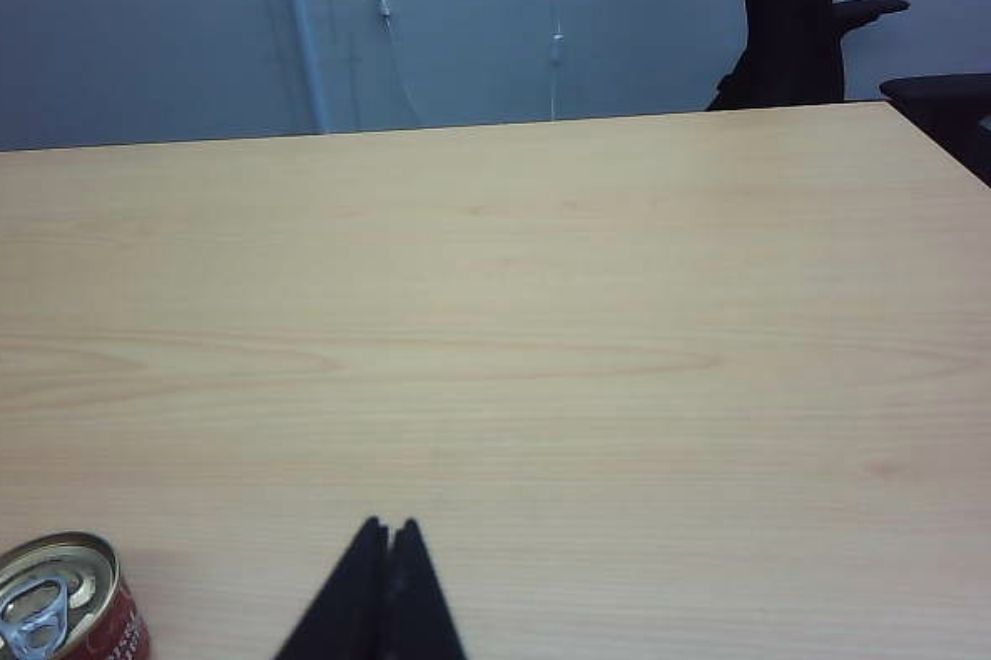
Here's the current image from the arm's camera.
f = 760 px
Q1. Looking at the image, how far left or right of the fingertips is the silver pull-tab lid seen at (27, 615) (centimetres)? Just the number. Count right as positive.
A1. -12.9

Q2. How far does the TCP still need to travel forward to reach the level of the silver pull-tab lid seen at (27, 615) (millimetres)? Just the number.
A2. 78

